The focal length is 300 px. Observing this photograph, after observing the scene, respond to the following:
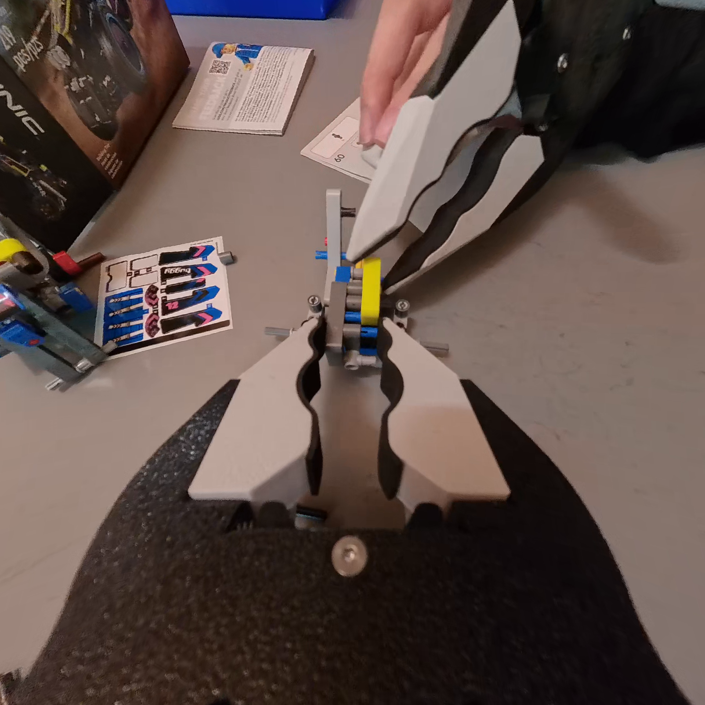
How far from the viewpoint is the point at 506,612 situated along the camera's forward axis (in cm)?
4.4

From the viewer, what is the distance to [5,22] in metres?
0.160

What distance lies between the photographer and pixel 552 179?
8.90 inches

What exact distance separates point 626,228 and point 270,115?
0.299 m

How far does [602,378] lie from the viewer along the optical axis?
0.163 metres

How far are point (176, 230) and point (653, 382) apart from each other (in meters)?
0.318

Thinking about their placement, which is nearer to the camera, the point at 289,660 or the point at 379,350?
the point at 289,660

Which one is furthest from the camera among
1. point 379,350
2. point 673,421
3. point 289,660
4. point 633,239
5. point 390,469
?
point 633,239

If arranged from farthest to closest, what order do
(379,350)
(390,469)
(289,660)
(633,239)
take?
(633,239) > (379,350) > (390,469) > (289,660)

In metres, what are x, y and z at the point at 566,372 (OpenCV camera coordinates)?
(0.120, 0.011, 0.165)

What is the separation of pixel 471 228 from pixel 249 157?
0.672 feet

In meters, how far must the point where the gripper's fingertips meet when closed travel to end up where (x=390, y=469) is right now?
0.089

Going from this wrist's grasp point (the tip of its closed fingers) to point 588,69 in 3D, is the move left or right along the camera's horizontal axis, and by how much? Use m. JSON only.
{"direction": "right", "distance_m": 0.103}

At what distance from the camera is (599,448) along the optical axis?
0.149 metres

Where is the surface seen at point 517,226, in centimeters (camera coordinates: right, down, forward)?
(11.7, -8.9, 20.9)

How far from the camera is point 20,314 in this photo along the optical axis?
0.474 ft

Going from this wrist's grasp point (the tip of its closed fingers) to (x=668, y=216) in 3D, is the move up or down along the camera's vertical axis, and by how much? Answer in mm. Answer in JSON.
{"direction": "up", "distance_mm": 80}

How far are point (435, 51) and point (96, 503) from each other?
0.857 feet

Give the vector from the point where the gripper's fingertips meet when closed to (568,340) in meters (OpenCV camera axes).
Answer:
(0.126, 0.008, 0.020)

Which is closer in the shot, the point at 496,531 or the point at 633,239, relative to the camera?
the point at 496,531

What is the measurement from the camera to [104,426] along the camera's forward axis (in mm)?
162

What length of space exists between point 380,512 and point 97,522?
137 mm

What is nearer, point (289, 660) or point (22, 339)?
point (289, 660)

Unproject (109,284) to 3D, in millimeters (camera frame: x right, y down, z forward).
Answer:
(-164, -46, 201)

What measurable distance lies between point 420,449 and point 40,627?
0.610ft

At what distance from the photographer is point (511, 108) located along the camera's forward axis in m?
0.148

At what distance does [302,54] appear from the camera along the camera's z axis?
0.295 metres
